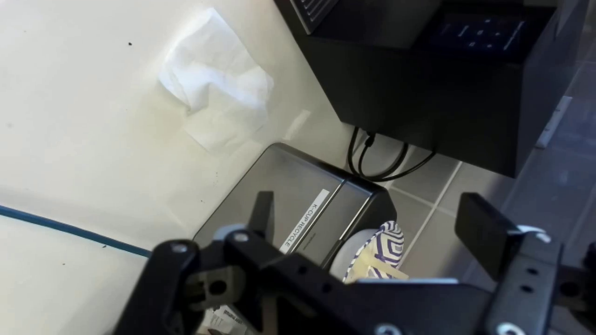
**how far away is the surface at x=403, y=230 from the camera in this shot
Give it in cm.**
It's 66.1 centimeters away.

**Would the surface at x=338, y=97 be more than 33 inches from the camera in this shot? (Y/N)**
N

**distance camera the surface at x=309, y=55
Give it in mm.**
About 542 millimeters from the camera.

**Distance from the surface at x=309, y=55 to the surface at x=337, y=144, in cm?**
I get 22.4 centimeters.

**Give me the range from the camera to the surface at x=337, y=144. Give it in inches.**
The surface at x=337, y=144 sits about 28.1 inches away.

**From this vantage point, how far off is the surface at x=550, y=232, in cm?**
55.2 centimeters.

